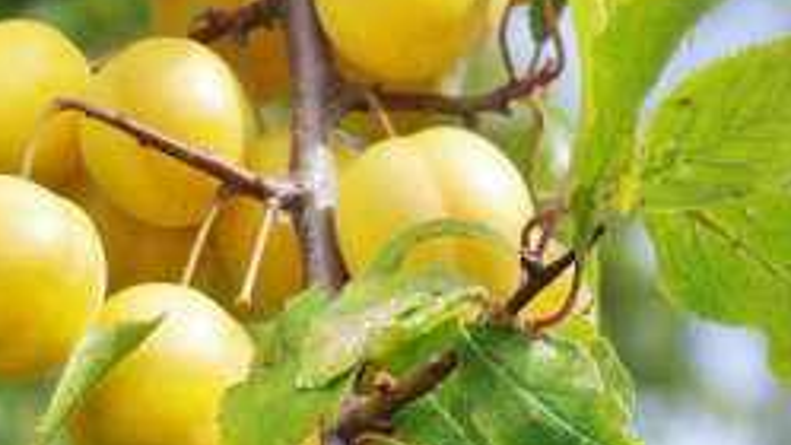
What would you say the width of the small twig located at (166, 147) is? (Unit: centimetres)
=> 0.2
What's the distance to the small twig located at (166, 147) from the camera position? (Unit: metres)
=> 0.406
